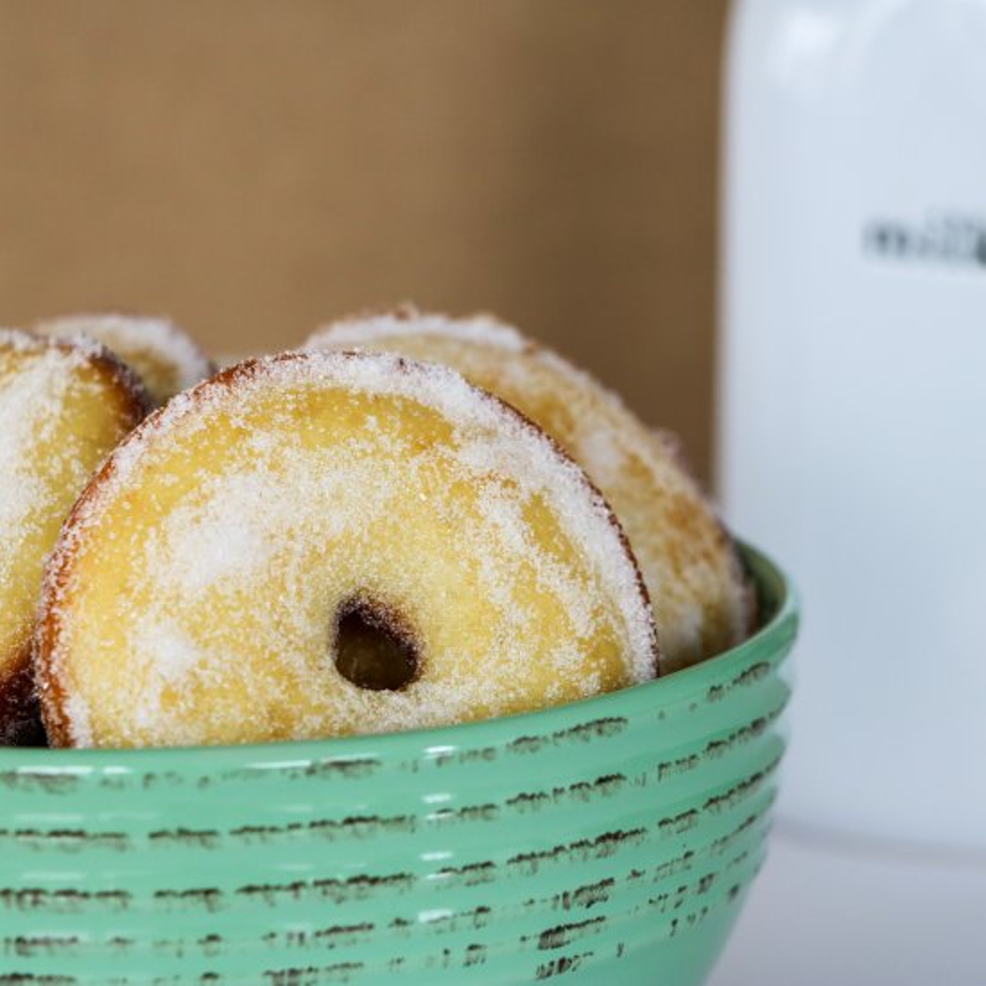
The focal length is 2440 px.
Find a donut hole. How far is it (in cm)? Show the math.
Pixel: (373, 646)
Opposite edges: (343, 605), (404, 687)
Apparent size = √((404 − 343)² + (687 − 605)²) = 102 px
Physical size ≈ 1.4 cm
Depth = focal length × physical size ÷ apparent size = 2440 × 1.4 ÷ 102 = 33.5 cm
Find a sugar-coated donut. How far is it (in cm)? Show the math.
Pixel: (332, 563)
Opposite edges: (47, 590), (622, 542)
Apparent size = √((622 − 47)² + (590 − 542)²) = 577 px
Physical size ≈ 7.8 cm
Depth = focal length × physical size ÷ apparent size = 2440 × 7.8 ÷ 577 = 33.0 cm
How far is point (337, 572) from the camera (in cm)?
33.1
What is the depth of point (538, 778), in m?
0.318
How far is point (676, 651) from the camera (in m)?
0.376
